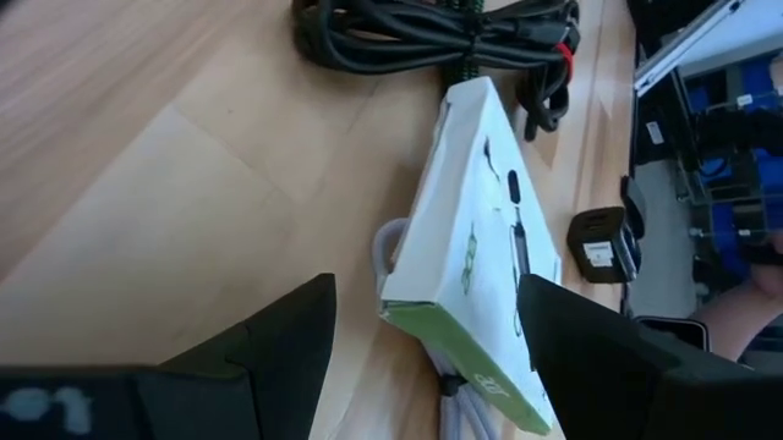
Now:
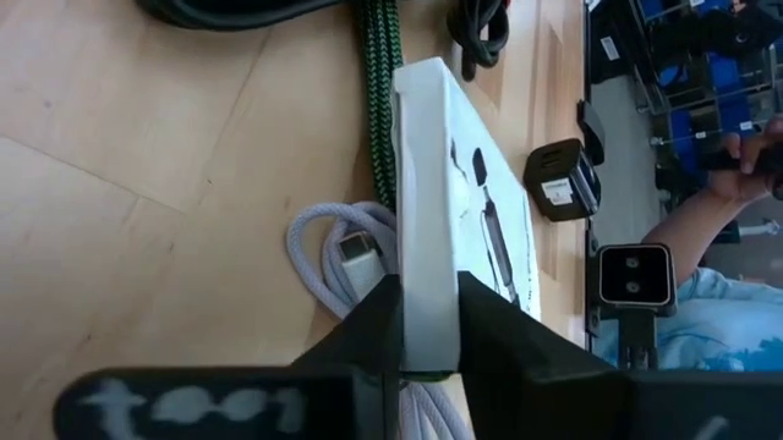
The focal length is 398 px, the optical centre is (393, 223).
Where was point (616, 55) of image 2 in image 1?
[660, 140]
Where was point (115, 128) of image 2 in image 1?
[267, 135]
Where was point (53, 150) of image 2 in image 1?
[227, 144]
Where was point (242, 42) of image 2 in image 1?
[359, 85]
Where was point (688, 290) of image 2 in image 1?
hidden
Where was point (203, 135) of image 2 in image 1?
[323, 150]
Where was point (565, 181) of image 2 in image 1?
[607, 244]
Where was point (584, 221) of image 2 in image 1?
[621, 289]
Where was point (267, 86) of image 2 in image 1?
[371, 121]
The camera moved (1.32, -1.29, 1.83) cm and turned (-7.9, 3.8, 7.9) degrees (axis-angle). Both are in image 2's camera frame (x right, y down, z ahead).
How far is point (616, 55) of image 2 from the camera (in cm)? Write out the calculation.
In image 1: (660, 140)
Lens distortion: small
Without the rotation = (660, 140) rotated by (7.9, -3.8, -7.9) degrees = (617, 51)
Parallax in y = 51 - 55 = -4 px, too small to triangulate
Depth ≈ 59.3 cm
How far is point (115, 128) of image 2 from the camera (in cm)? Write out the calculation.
In image 1: (267, 135)
Lens distortion: small
Without the rotation = (267, 135) rotated by (7.9, -3.8, -7.9) degrees = (216, 94)
Parallax in x = 216 - 115 = 101 px
Pixels from centre = 216 - 393 = -177 px
Depth = (focal length · move right - pixels from centre · move ahead) / parallax = (398 · 1.32 - (-177) · 1.83) / 101 = (525.36 - (-323.91)) / 101 = 849.27 / 101 = 8.4 cm
